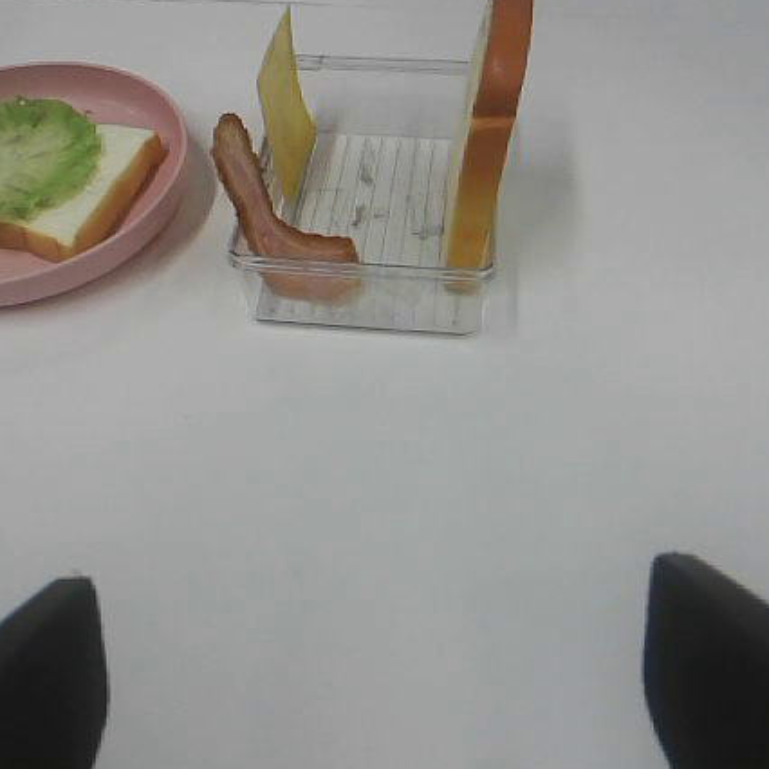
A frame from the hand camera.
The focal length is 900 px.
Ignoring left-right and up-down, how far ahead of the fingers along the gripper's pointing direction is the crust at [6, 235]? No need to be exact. 40 cm
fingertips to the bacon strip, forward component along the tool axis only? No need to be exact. 36 cm
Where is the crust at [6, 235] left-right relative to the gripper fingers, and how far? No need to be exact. left by 19 cm
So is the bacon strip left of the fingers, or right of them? left
